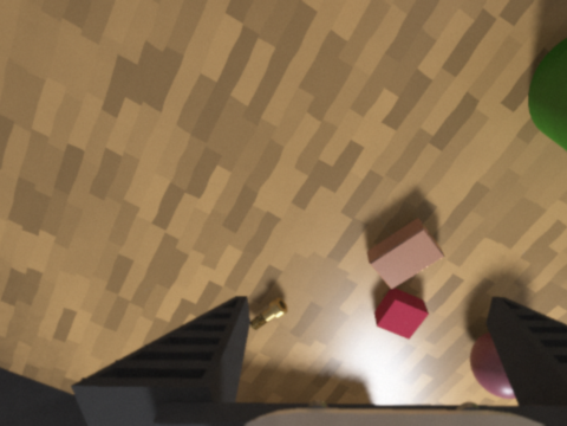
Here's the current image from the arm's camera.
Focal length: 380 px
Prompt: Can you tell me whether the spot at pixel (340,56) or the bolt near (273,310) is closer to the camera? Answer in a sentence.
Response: The spot at pixel (340,56) is the nearer one.

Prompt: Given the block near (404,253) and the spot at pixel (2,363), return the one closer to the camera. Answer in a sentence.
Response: That's the block near (404,253).

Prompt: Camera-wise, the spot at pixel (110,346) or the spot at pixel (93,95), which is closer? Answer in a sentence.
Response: The spot at pixel (93,95) is nearer.

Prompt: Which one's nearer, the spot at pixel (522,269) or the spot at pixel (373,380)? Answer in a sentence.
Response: The closer one is the spot at pixel (522,269).

